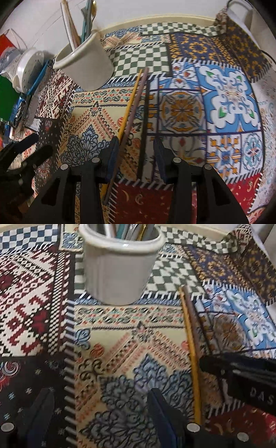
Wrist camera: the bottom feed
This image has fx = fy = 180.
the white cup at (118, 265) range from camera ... 0.169 m
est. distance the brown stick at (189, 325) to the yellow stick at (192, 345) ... 0.029 m
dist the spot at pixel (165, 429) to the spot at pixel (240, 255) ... 0.437 m
